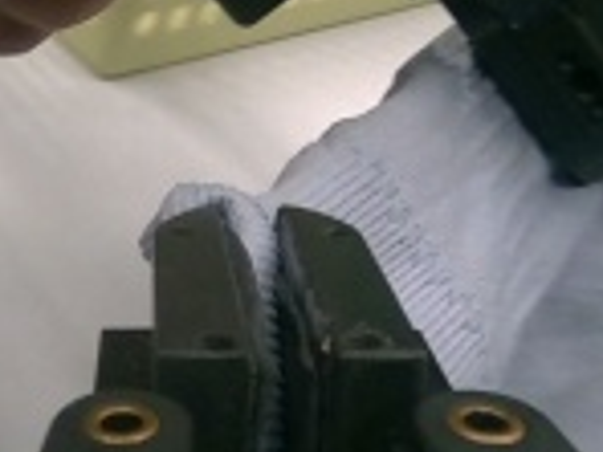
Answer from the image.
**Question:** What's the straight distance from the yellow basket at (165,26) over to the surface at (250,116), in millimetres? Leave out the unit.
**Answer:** 43

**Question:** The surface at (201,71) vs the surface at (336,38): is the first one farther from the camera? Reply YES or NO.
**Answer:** NO

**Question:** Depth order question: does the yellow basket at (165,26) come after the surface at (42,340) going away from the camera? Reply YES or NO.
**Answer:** YES

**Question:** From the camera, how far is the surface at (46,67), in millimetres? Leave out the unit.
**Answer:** 297

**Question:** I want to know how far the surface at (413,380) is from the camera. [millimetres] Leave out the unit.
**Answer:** 78

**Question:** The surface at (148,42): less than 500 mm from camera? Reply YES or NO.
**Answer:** YES

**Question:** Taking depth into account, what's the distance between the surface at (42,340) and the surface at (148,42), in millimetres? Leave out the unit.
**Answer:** 132

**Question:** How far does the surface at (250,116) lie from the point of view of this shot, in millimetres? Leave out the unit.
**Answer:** 315

